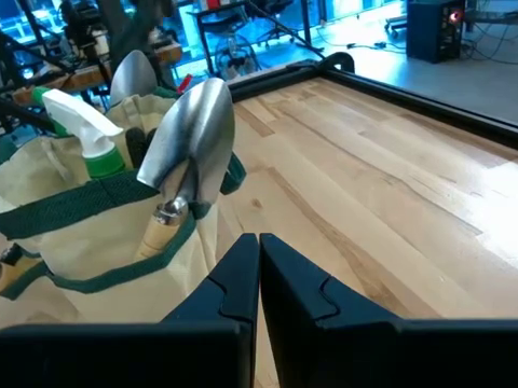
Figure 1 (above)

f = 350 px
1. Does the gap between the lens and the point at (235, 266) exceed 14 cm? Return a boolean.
False
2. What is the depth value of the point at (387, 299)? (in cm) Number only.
26.8
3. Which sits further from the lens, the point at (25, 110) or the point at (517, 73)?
point at (517, 73)
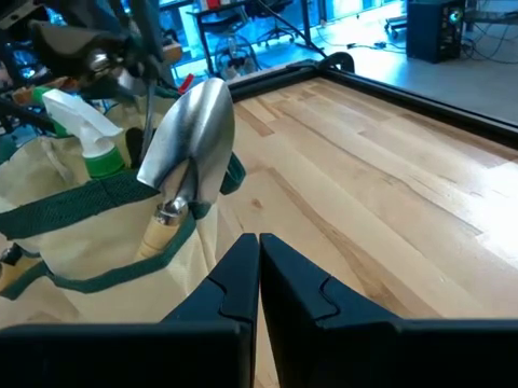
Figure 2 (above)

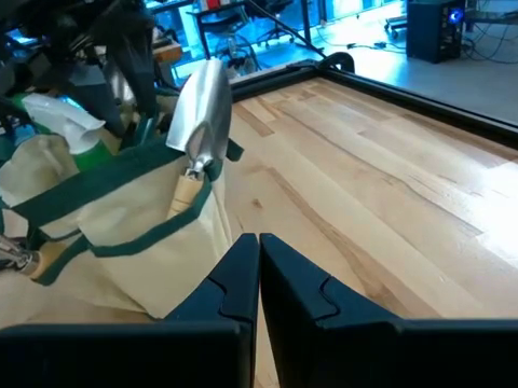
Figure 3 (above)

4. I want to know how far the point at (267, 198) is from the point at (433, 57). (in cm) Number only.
340.8
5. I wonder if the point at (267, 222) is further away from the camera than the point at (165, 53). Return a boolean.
False
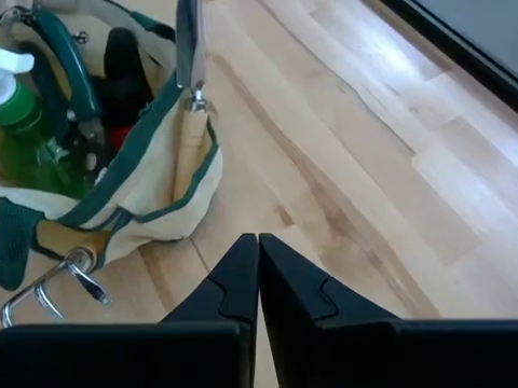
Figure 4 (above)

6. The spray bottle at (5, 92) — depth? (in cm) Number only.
21.1
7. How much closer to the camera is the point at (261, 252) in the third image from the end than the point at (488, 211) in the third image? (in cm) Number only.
23.5
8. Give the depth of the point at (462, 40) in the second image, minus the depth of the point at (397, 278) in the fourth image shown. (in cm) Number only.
293.7
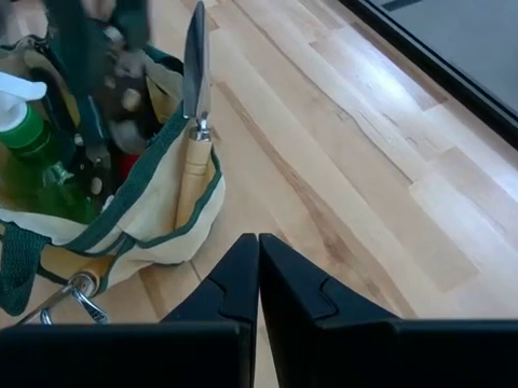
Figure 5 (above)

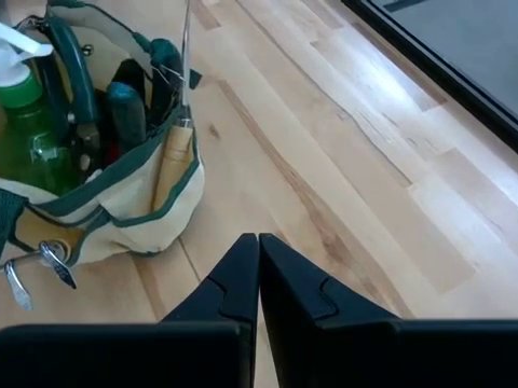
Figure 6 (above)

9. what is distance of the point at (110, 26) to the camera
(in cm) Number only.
23.2
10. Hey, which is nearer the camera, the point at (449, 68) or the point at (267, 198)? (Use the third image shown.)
point at (267, 198)
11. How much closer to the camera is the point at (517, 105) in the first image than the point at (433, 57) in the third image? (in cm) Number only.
83.9
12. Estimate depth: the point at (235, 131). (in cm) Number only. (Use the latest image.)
38.5
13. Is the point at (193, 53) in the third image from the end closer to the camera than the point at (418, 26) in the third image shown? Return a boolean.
True
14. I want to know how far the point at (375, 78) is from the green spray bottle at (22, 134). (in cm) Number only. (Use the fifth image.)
38.8
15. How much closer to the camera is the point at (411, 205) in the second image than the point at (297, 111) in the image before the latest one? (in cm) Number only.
5.6
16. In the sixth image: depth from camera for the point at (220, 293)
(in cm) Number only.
6.8
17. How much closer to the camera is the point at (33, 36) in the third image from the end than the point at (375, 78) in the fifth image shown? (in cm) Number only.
22.0
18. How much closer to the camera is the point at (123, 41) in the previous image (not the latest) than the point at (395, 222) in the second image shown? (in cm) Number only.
11.7
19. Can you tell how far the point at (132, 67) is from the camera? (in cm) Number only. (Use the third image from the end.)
23.1
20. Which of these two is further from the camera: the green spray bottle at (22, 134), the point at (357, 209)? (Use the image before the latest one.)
point at (357, 209)
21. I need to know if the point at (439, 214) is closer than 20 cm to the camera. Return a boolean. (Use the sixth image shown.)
False
